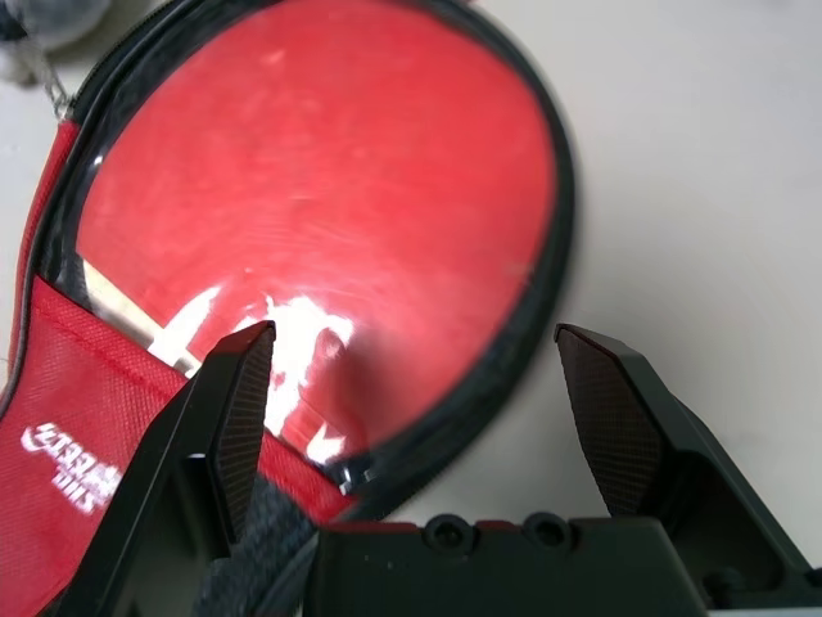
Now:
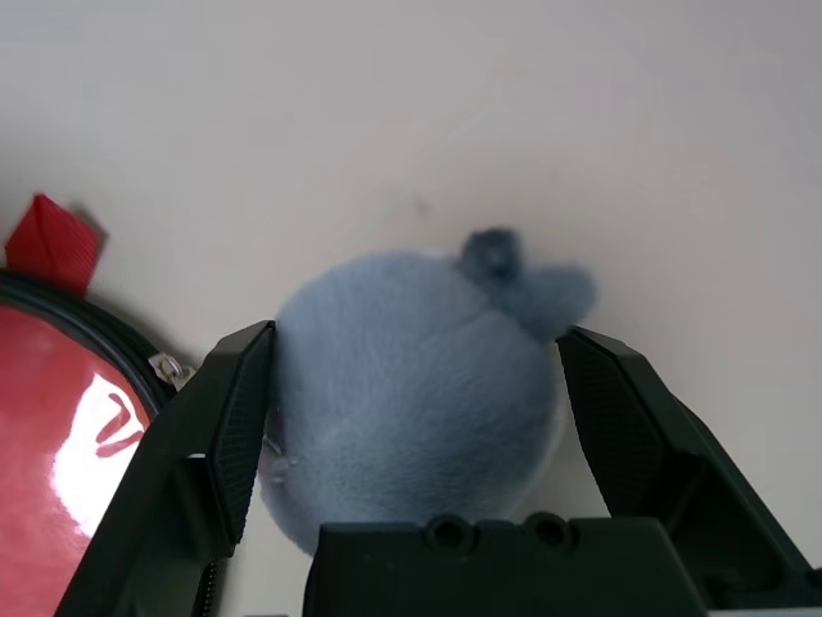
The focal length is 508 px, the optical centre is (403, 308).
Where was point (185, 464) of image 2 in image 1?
on the gripper
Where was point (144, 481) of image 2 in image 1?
on the gripper
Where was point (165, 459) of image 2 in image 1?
on the gripper
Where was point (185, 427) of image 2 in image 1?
on the gripper
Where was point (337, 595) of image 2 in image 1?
on the gripper
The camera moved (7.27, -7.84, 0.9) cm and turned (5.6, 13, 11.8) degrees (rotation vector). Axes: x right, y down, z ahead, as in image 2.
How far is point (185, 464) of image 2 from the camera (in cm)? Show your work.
Match in image 1: it moves with the camera, so can't triangulate
Depth by eye ~ 7.7 cm
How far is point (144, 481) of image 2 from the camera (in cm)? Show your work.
Match in image 1: it moves with the camera, so can't triangulate
Depth by eye ~ 7.2 cm
